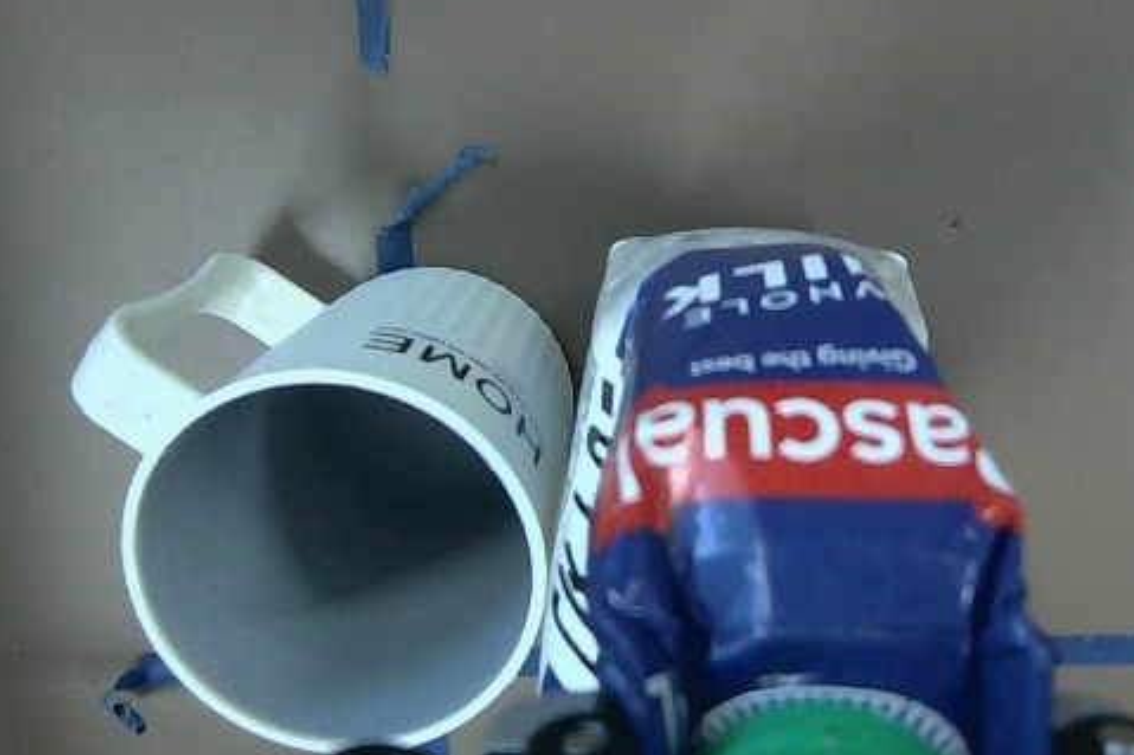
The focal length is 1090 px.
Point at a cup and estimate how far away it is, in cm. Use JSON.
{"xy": [337, 526], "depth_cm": 28.2}
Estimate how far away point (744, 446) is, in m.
0.151
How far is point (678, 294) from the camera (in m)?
0.198
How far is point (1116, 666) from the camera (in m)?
0.322
